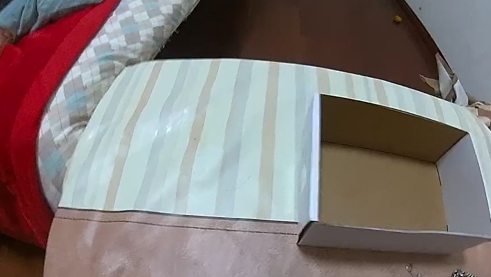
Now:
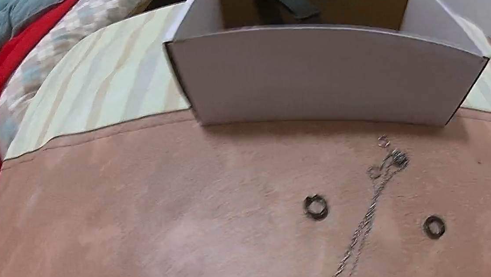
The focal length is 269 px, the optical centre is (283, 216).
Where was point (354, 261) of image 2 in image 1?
out of view
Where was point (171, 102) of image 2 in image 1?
[263, 210]
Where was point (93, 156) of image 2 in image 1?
[192, 247]
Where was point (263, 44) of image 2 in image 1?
[369, 229]
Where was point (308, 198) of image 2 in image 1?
out of view
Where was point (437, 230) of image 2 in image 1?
out of view
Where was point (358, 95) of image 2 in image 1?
[405, 244]
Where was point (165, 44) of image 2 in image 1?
[305, 217]
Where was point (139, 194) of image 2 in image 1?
out of view
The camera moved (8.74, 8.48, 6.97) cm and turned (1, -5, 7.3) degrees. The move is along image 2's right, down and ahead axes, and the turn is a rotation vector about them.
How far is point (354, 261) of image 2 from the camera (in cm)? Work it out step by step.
In image 1: out of view, so can't triangulate
Depth ~ 13.3 cm
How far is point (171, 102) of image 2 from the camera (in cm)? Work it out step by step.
In image 1: (263, 210)
Lens distortion: too large to triangulate
Depth ~ 17.6 cm
